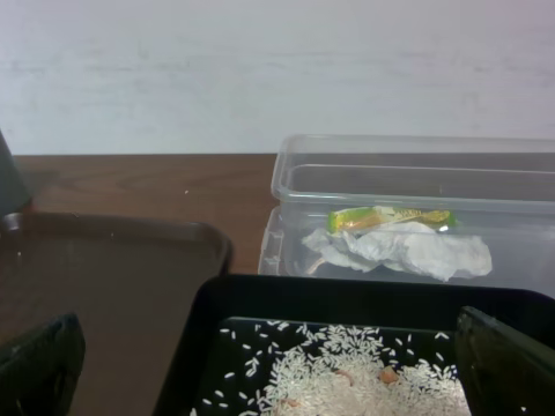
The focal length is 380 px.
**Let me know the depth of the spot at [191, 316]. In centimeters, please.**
27.2

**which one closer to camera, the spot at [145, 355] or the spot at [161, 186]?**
spot at [145, 355]

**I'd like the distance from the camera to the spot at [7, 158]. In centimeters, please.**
45.7

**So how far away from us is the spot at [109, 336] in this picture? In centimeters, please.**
29.7

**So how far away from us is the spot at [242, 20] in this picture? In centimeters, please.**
52.1

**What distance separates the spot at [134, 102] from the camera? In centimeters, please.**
58.2

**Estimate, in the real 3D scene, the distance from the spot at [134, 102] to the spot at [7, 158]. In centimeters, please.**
20.1

